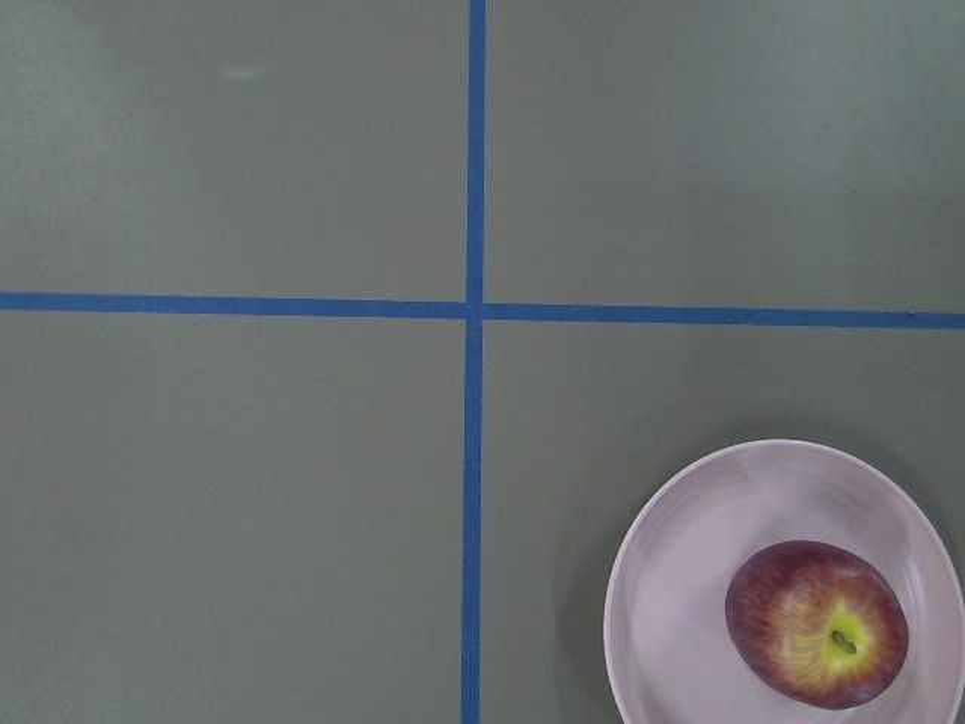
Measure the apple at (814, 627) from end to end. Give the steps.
Physical size: about 7.4 cm
Opposite edges: (781, 693), (851, 554)
Apparent size = sqrt((851 - 781)^2 + (693 - 554)^2) = 156 px
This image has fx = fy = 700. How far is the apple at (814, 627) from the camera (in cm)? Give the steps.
Distance = focal length * physical size / apparent size = 700 * 7.4 / 156 = 33.2 cm
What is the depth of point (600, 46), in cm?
43.9
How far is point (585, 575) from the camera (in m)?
0.39
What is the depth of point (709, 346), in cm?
41.8
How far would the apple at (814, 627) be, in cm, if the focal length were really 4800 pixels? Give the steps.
Distance = focal length * physical size / apparent size = 4800 * 7.4 / 156 = 227.7 cm
